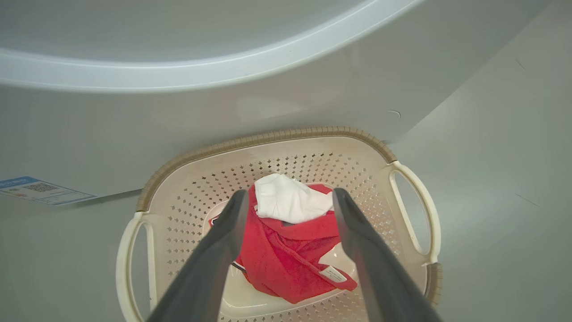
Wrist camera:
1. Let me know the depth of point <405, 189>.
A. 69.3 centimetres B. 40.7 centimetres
B. 40.7 centimetres
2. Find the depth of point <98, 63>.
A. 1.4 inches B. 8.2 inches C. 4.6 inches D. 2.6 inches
C. 4.6 inches
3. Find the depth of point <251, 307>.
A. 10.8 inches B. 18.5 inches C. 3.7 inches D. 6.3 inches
A. 10.8 inches
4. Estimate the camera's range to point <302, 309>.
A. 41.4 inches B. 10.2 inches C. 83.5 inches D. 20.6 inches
B. 10.2 inches
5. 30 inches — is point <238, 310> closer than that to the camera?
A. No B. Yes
B. Yes
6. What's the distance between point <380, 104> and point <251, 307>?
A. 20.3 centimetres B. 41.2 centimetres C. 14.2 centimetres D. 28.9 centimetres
D. 28.9 centimetres
